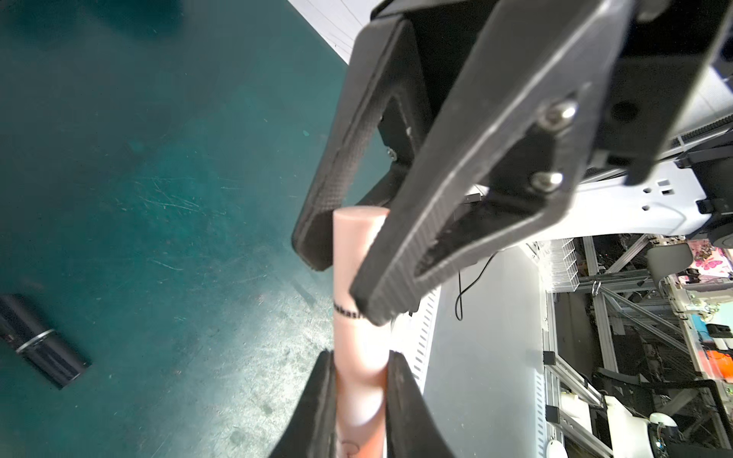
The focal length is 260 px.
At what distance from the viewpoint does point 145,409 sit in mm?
218

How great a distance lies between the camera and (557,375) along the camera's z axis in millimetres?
656

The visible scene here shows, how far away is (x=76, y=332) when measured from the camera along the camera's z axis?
8.16 inches

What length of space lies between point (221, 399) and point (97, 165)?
242mm

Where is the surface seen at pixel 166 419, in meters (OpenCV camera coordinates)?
(-0.171, 0.162, 0.224)

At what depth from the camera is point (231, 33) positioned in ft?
1.225

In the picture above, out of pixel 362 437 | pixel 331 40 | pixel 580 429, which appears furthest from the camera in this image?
pixel 580 429

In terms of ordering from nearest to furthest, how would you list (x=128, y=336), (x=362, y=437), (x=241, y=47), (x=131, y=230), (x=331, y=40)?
(x=362, y=437) → (x=128, y=336) → (x=131, y=230) → (x=241, y=47) → (x=331, y=40)

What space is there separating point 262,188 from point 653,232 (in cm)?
43.2

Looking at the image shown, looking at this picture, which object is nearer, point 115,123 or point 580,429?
point 115,123

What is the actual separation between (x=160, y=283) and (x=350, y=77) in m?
0.266

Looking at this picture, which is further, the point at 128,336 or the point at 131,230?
the point at 131,230

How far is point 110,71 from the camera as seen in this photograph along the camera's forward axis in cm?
27.1

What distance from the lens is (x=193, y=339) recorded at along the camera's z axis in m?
0.250

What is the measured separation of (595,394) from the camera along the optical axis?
0.724 m

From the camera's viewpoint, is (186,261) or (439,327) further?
(439,327)

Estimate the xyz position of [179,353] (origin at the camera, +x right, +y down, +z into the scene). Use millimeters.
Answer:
(-172, 116, 241)

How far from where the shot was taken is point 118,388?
213 mm

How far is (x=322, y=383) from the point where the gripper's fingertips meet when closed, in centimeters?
2.4

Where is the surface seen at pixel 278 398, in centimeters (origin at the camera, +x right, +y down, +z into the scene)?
(-9.1, 18.0, 27.9)

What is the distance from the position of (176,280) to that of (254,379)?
12.4 cm

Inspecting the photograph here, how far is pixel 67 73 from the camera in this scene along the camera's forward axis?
249mm

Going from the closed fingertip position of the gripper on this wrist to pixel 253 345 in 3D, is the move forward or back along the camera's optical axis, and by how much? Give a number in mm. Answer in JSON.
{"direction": "forward", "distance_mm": 184}

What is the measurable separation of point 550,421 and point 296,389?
632 mm

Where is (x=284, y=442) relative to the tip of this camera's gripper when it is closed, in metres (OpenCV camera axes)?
(-0.018, -0.004, -0.038)

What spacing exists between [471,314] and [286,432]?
1.731 feet

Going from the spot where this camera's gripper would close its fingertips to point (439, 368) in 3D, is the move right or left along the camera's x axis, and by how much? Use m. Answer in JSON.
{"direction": "right", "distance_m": 0.128}
